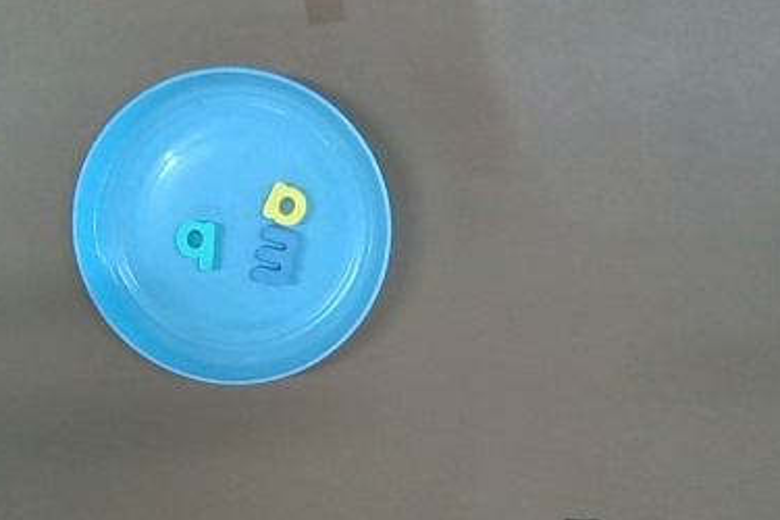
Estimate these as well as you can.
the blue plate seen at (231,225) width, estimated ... 19.7 centimeters
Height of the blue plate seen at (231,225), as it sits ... 2.1 centimeters
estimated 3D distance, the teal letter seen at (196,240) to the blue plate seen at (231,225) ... 2.5 centimeters
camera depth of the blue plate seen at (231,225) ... 51.9 centimeters
